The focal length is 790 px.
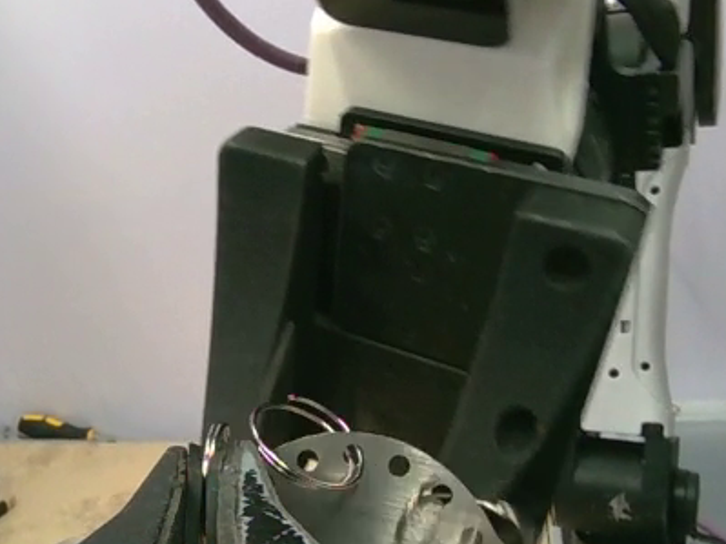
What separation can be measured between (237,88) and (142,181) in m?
0.148

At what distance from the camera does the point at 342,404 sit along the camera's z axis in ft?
0.630

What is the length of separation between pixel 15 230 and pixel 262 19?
0.384 m

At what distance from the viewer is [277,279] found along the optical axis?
0.168m

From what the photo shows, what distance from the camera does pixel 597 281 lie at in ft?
0.489

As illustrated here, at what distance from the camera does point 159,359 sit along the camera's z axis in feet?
2.976

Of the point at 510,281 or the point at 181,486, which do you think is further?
the point at 510,281

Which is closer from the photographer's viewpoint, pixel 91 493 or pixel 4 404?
pixel 91 493

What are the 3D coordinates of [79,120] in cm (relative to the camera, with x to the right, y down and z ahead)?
(-30.7, -16.4, 82.4)

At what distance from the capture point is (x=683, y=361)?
816 millimetres

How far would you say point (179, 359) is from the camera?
2.969 feet

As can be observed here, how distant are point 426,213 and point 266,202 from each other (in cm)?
3.4

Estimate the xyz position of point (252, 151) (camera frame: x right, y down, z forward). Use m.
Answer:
(-0.024, -0.025, 0.164)

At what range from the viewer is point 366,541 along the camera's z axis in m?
0.151

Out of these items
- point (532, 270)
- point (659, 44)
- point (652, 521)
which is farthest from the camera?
point (652, 521)

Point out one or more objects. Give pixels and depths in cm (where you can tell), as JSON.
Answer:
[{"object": "small ring", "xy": [306, 446]}, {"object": "plate", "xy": [410, 521], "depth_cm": 15.3}]

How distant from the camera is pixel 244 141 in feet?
0.544

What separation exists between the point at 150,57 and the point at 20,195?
230 millimetres
